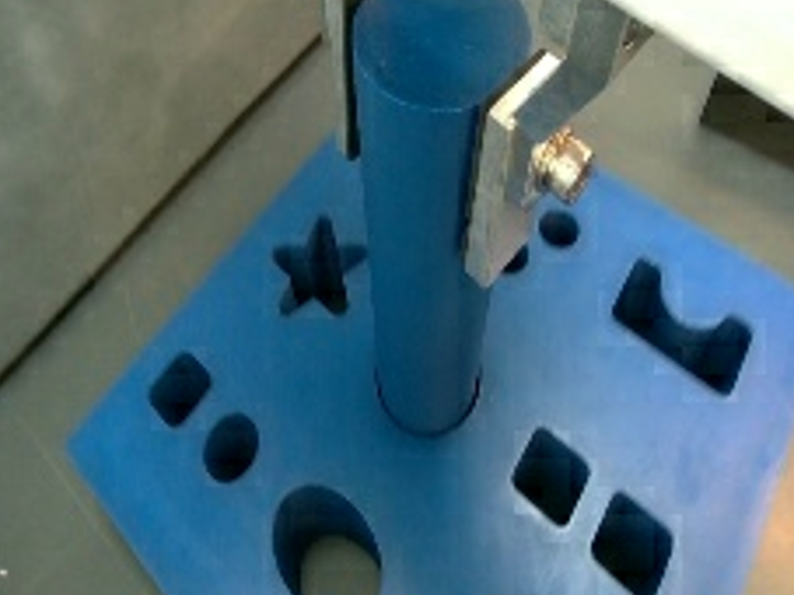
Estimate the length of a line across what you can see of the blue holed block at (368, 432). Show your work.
Physical size ~ 24.5 cm
Edges: (141, 360), (748, 552)
Size in pixels = sqrt((748 - 141)**2 + (552 - 360)**2) = 637 px
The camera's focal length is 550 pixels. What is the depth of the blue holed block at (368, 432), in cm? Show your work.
Distance from the camera = focal length * physical size / size in pixels = 550 * 24.5 / 637 = 21.2 cm
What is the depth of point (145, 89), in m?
0.334
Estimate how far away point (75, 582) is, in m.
0.249
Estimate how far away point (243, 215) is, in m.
0.340
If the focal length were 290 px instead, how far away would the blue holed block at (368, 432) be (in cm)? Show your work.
Distance from the camera = focal length * physical size / size in pixels = 290 * 24.5 / 637 = 11.2 cm
